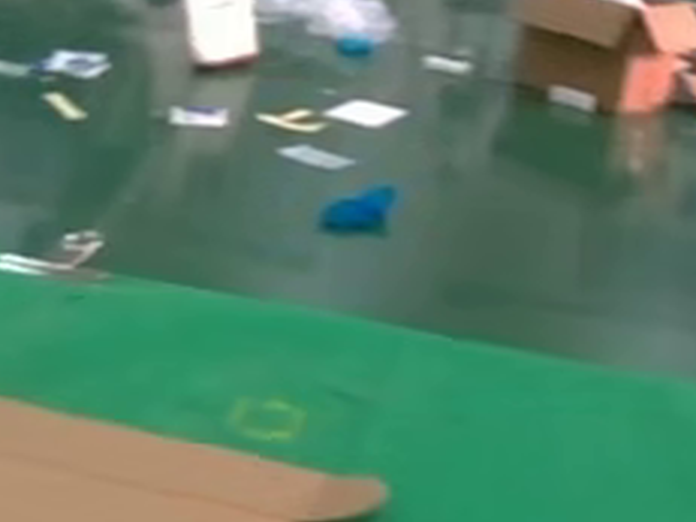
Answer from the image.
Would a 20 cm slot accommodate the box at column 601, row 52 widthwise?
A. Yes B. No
B. No
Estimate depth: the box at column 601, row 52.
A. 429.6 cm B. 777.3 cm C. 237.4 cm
A. 429.6 cm
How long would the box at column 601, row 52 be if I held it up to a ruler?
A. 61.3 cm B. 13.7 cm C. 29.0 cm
A. 61.3 cm
